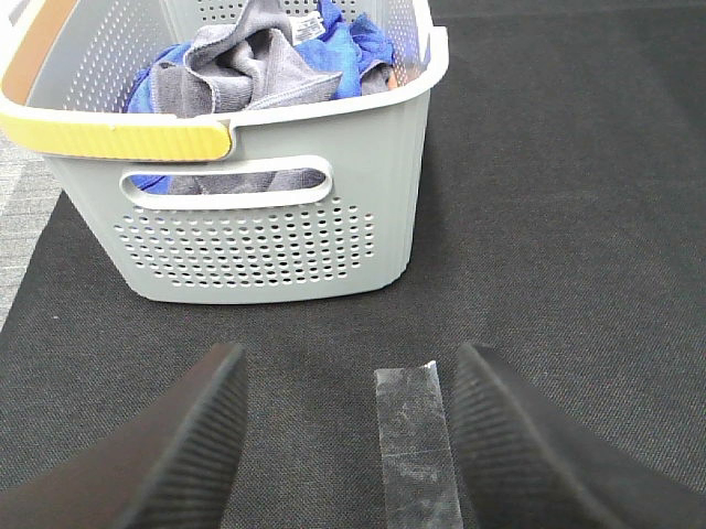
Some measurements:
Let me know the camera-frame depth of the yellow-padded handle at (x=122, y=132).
284 mm
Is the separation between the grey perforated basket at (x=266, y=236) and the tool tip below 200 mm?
no
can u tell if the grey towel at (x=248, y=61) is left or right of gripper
left
